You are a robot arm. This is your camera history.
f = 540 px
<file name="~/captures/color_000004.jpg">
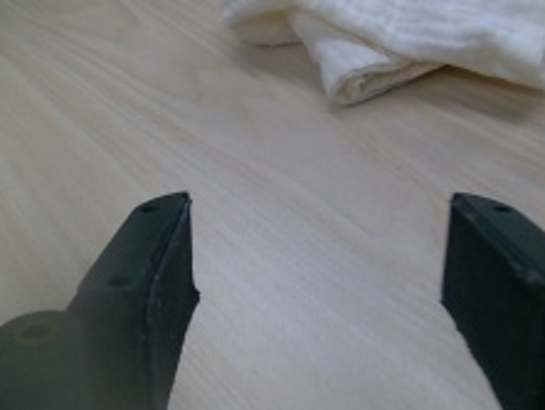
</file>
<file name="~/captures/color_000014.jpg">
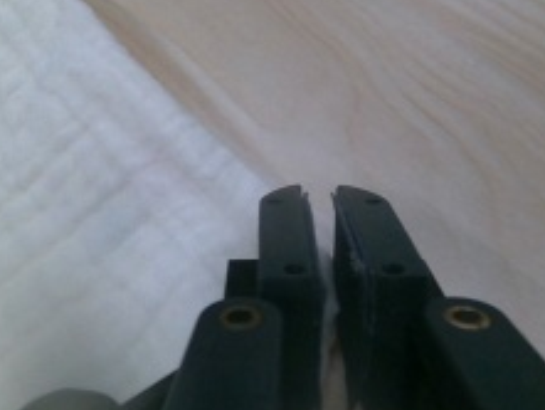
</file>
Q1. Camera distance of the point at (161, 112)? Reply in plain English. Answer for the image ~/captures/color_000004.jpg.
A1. Measured from the camera, the point at (161, 112) is 25.3 cm away.

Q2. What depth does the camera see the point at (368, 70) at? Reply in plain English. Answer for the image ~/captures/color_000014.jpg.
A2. The camera's distance to the point at (368, 70) comes out to 13.5 cm.

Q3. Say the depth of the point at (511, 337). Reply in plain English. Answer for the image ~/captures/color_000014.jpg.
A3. In camera coordinates, the point at (511, 337) has a depth of 6.3 cm.

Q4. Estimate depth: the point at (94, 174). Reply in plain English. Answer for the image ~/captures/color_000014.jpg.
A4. The point at (94, 174) is at a depth of 12.1 cm.

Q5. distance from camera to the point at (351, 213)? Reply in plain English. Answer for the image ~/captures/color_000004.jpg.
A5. The depth of the point at (351, 213) is 19.5 cm.

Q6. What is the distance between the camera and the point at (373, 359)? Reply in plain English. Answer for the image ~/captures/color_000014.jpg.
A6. The range from the camera to the point at (373, 359) is 7.4 cm.

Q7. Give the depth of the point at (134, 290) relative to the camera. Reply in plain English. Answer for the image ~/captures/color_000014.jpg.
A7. The image puts the point at (134, 290) at a depth of 9.9 cm.

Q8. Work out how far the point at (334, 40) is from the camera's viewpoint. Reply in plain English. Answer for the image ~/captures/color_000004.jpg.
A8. Seen from the camera, the point at (334, 40) lies at a depth of 22.0 cm.

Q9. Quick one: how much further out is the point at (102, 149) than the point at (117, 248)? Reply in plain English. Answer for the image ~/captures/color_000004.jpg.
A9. The camera's distance to the point at (102, 149) is greater than its distance to the point at (117, 248) by 16.5 cm.

